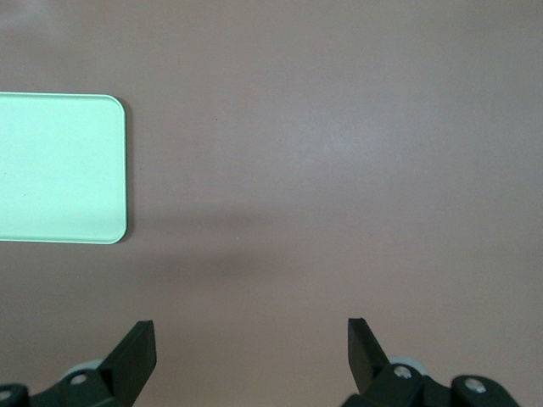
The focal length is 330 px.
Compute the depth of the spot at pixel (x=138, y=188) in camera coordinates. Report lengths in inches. The spot at pixel (x=138, y=188) lies at roughly 23.4 inches from the camera.
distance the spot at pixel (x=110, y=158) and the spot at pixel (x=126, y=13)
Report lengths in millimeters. Measured point to point, the spot at pixel (x=110, y=158) and the spot at pixel (x=126, y=13) are 252 millimeters apart.
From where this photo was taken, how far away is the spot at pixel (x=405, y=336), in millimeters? The camera is separated from the spot at pixel (x=405, y=336) by 611 millimeters.
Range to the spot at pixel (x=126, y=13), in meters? The depth of the spot at pixel (x=126, y=13) is 0.562 meters.
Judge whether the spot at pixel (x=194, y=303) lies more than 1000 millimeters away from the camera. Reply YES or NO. NO.
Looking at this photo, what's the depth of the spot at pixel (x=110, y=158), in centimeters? The range from the camera to the spot at pixel (x=110, y=158) is 58.7 centimeters.
